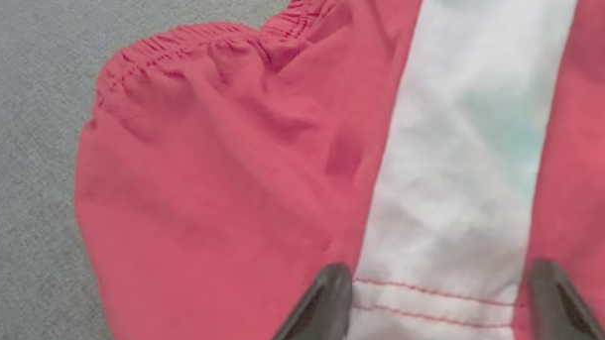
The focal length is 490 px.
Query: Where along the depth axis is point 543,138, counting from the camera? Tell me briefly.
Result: The camera is 3.9in from point 543,138.
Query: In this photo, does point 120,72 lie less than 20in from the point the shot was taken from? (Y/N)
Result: Y.
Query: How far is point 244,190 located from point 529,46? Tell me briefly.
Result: It comes to 3.2in.
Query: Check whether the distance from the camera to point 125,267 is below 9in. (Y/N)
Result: Y.
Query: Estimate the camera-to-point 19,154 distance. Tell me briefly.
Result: I'd say 9.0in.
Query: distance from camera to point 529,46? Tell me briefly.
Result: Roughly 4.2in.
